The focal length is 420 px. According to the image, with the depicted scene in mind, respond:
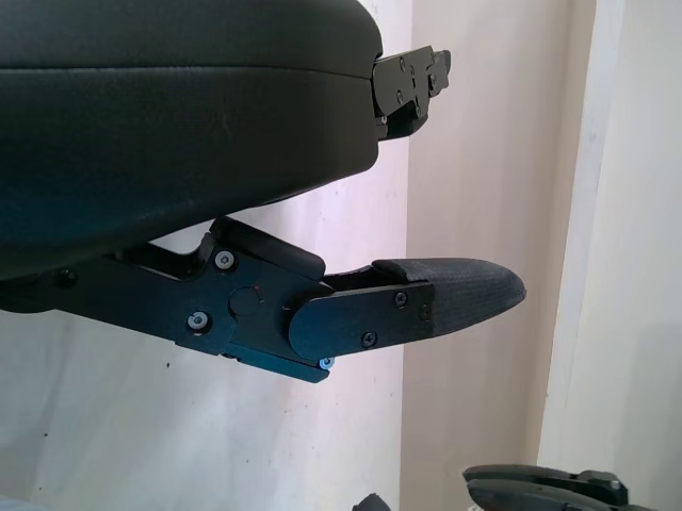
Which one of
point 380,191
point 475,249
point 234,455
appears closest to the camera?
point 234,455

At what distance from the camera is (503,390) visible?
1.989 feet

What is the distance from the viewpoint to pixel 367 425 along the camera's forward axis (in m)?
0.406

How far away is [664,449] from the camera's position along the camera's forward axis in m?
0.564

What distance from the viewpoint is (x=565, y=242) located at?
43.8 centimetres

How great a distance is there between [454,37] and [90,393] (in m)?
0.564

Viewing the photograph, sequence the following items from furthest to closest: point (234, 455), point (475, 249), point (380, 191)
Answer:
point (475, 249) → point (380, 191) → point (234, 455)

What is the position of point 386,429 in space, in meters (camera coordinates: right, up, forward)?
(0.054, -0.204, 0.481)

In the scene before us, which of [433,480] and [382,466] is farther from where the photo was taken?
[433,480]

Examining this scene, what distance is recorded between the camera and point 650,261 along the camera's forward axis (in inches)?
20.34

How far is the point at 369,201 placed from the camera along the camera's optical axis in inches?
15.11

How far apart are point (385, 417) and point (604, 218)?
36.3 centimetres

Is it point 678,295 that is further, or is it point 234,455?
point 678,295

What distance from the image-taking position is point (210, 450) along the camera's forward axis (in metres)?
0.180

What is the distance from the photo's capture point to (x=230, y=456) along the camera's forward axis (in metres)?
0.193

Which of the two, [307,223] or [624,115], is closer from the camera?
[307,223]

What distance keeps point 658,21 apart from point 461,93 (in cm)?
21.6

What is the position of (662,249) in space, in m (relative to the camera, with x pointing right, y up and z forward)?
(0.398, 0.004, 0.511)

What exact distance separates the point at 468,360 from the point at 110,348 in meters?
0.561

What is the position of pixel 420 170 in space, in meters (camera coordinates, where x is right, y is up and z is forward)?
(0.111, 0.113, 0.577)

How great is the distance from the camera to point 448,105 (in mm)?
553

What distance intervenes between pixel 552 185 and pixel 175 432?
0.528 m

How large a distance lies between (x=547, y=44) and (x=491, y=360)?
0.424m
